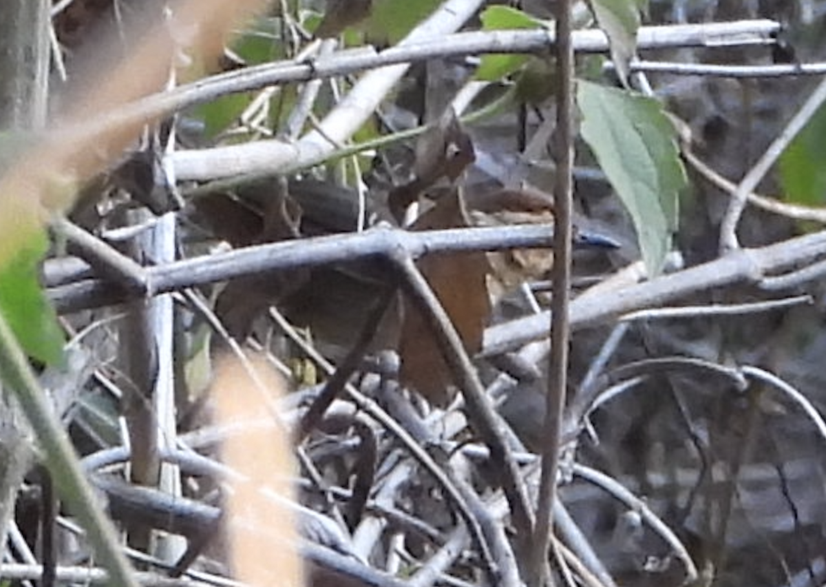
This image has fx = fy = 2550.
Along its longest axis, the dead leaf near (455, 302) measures 7.8 cm.
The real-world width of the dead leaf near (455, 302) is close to 3.2 cm.
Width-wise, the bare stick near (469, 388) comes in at 0.6 cm.
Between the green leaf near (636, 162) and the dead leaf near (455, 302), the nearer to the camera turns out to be the green leaf.
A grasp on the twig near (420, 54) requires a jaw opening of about 0.7 cm.
